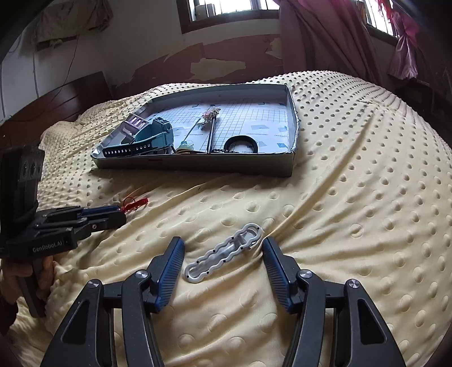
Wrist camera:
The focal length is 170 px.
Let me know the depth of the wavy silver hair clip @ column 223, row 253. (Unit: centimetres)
About 10.6 centimetres from the camera.
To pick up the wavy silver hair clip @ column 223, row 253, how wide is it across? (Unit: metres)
Somewhere near 0.013 metres.
